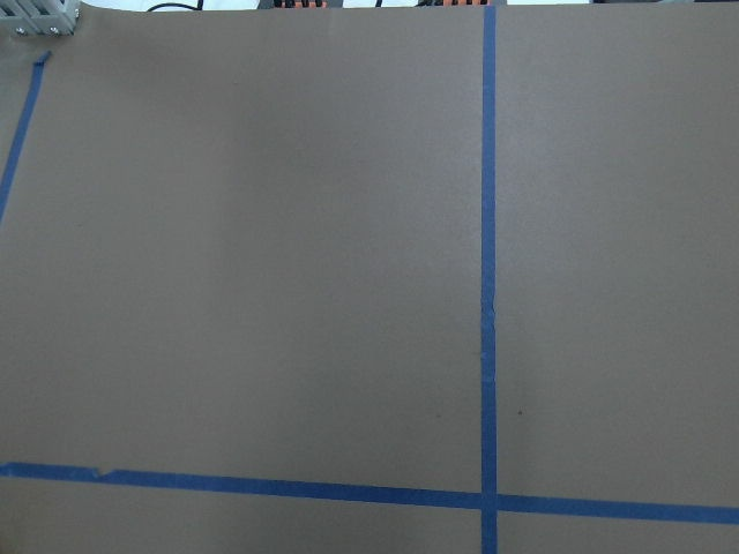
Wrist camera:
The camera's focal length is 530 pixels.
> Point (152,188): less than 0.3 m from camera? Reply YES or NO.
NO.
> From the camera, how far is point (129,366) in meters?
0.389 m.
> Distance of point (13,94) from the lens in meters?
0.476 m.
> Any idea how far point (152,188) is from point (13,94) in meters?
0.175 m.
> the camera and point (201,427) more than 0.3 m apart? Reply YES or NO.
YES.
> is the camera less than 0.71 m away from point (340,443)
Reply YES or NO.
YES.
